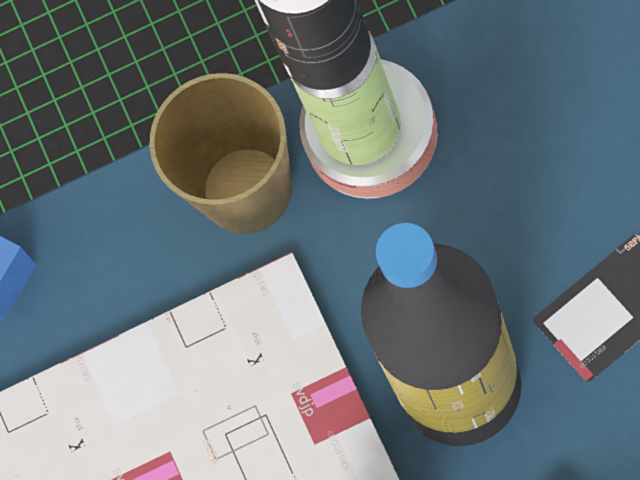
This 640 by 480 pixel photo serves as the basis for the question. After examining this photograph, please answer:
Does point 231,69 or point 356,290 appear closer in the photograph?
point 356,290

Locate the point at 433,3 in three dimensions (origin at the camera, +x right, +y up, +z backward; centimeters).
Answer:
(11.1, 23.2, -263.4)

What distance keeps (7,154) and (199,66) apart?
0.685 ft

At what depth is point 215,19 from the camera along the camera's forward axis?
266.3 centimetres

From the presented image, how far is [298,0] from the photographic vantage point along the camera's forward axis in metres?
1.406

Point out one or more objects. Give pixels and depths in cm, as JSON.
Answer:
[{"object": "bottle", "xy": [440, 338], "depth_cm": 145.8}, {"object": "cup", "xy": [224, 151], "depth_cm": 172.5}]

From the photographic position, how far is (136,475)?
1669mm

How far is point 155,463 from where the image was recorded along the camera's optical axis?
1.669 meters

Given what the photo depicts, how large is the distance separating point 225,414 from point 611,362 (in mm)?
242

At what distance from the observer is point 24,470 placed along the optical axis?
1680 millimetres

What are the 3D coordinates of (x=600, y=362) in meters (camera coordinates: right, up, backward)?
(0.173, -0.076, -1.659)

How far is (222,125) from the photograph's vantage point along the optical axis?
1.695 meters

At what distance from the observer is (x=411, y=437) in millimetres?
1664

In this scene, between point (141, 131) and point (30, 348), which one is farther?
point (141, 131)

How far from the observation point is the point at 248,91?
164.5cm

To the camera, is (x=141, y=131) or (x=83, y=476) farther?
(x=141, y=131)

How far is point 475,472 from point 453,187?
185mm

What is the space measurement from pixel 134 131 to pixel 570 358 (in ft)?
3.448
